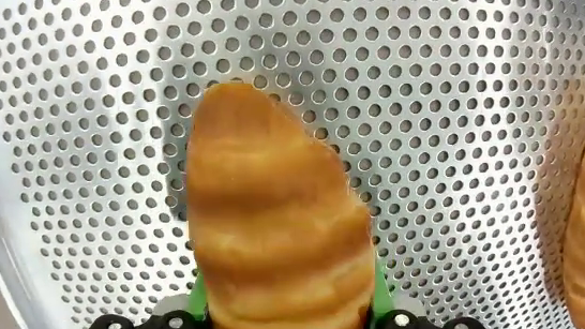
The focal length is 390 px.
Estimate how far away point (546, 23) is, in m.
0.131
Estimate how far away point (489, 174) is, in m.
0.153
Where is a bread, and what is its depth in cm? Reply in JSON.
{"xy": [281, 226], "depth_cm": 10.1}
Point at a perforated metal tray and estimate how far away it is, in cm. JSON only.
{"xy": [443, 36], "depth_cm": 13.1}
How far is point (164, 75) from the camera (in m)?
0.129
